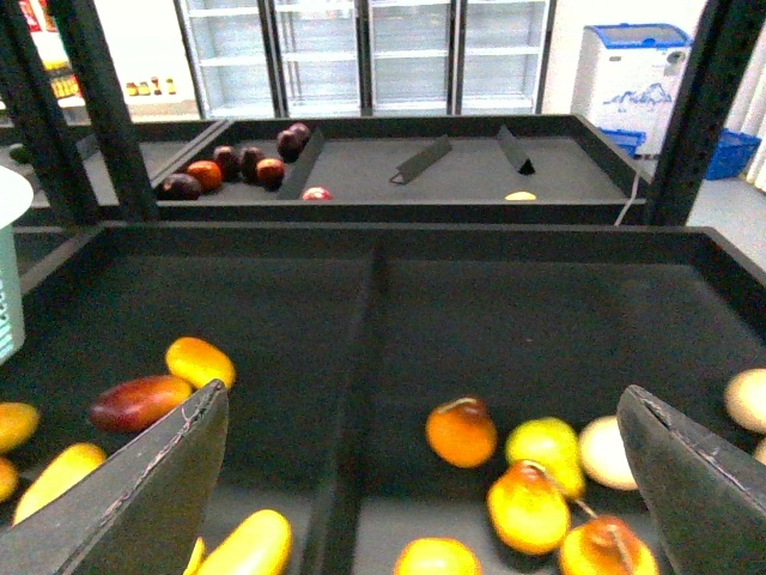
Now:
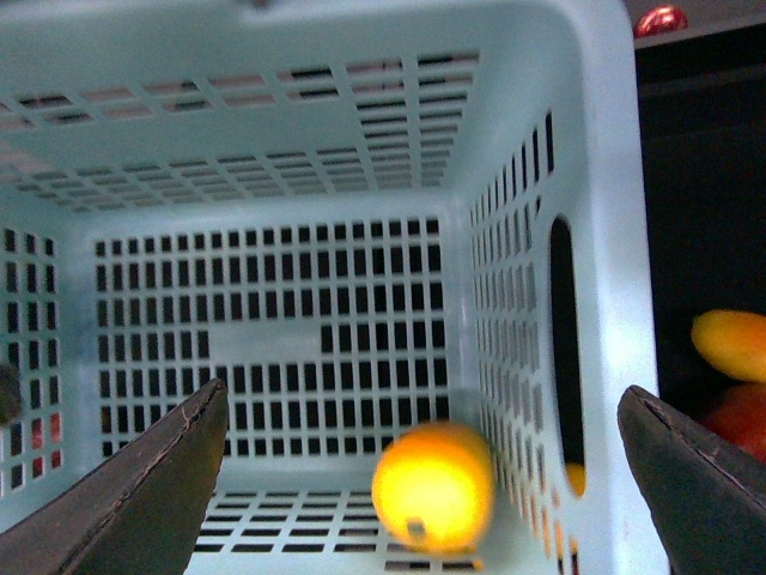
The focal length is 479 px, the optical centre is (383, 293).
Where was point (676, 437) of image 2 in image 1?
on the gripper
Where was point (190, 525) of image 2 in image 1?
on the gripper
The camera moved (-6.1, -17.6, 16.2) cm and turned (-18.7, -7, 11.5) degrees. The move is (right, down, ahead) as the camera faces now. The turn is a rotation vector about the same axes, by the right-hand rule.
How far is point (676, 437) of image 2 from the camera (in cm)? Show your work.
In image 1: it moves with the camera, so can't triangulate
Depth by eye ≈ 8.2 cm
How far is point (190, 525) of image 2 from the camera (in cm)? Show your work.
In image 1: it moves with the camera, so can't triangulate
Depth by eye ≈ 8.5 cm
